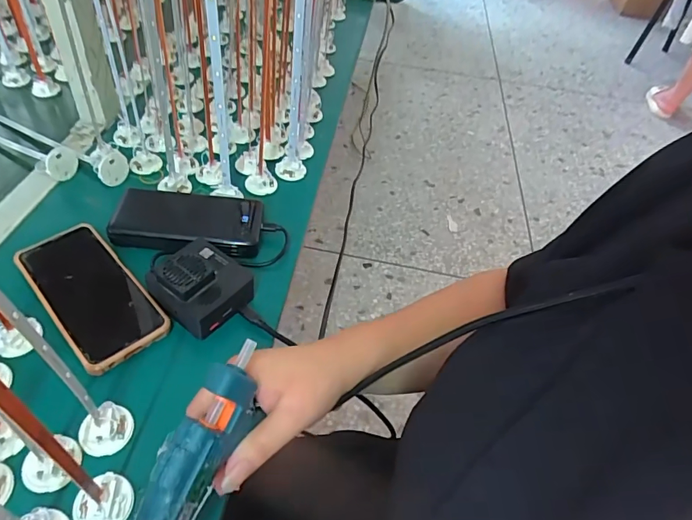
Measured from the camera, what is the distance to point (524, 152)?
201.8 centimetres

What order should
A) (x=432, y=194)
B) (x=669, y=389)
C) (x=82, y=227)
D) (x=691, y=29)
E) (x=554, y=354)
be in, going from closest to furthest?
(x=669, y=389)
(x=554, y=354)
(x=82, y=227)
(x=432, y=194)
(x=691, y=29)

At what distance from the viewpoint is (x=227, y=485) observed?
0.917ft

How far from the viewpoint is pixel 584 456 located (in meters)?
0.186

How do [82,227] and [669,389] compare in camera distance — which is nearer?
[669,389]

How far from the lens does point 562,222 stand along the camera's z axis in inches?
68.17

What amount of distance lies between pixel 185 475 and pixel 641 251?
265 millimetres

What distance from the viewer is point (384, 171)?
5.891ft

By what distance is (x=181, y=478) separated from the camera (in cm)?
25.6

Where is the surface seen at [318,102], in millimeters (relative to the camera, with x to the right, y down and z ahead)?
(-42, -234, 689)

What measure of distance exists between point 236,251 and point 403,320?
194 millimetres

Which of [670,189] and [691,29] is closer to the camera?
[670,189]

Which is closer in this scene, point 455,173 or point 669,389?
point 669,389

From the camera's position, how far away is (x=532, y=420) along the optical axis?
207mm

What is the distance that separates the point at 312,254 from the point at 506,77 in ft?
5.187

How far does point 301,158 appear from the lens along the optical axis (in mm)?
603

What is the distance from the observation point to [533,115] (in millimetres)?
2247

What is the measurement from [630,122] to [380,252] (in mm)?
1566

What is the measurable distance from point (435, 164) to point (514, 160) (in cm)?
34.2

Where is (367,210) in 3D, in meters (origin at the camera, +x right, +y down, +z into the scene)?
(0.072, -0.176, 1.664)

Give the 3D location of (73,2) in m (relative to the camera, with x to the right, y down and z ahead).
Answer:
(-0.306, -0.288, 0.490)

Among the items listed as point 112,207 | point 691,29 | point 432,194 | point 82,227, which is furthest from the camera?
point 691,29

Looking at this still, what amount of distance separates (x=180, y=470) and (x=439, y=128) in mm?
2025
